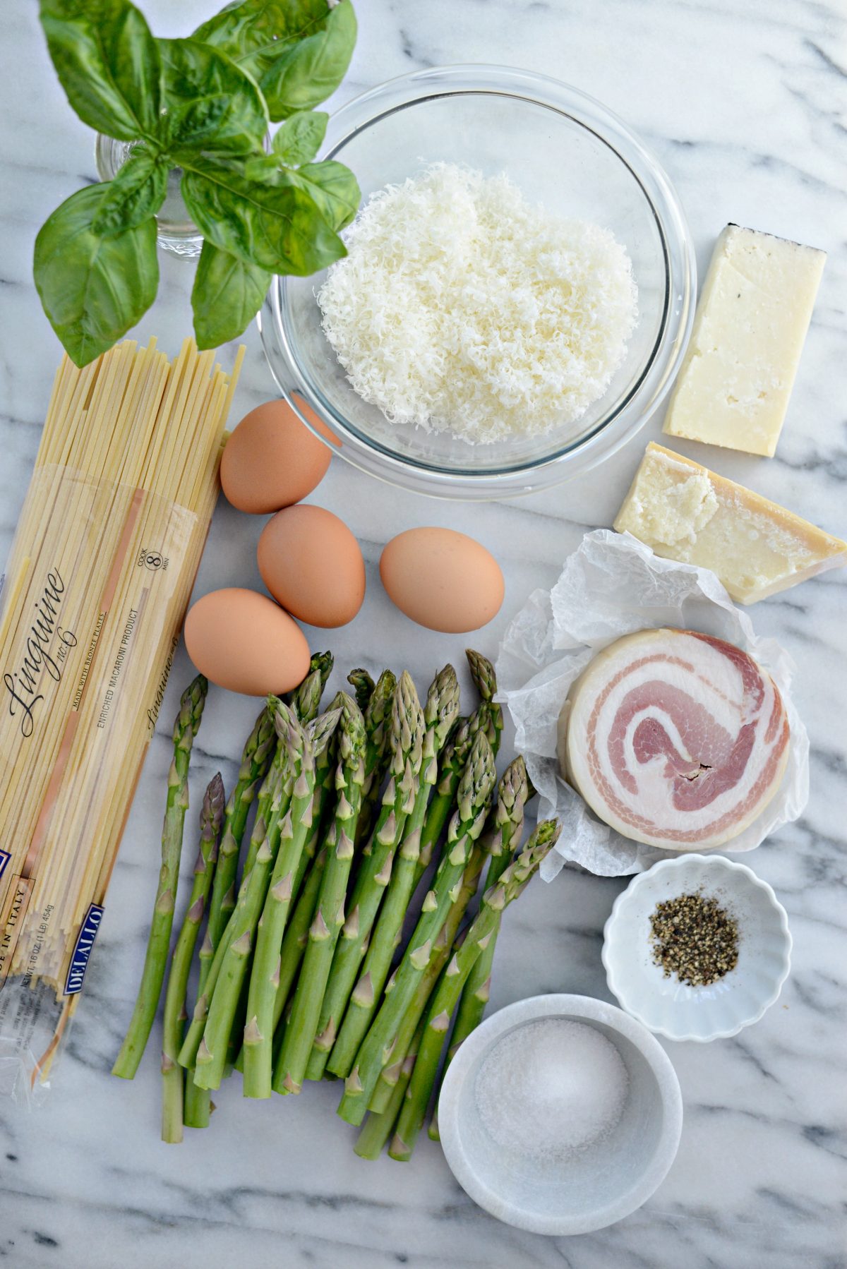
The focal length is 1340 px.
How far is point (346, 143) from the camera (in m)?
0.528
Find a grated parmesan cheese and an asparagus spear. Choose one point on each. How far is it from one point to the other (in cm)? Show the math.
Grated parmesan cheese: pixel (478, 306), depth ≈ 50.3 cm
Asparagus spear: pixel (225, 876), depth ≈ 58.7 cm
Difference in the image plane ≈ 25.3 cm
Depth difference = 58.7 − 50.3 = 8.4 cm
Total distance = √(difference in the image plane² + depth difference²) = √(25.3² + 8.4²) = 26.7 cm
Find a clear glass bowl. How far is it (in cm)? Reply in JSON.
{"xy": [551, 176], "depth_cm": 54.2}
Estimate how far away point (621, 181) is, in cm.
54.4
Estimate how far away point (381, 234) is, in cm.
51.1
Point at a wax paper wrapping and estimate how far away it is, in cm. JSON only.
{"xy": [581, 634], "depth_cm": 58.8}
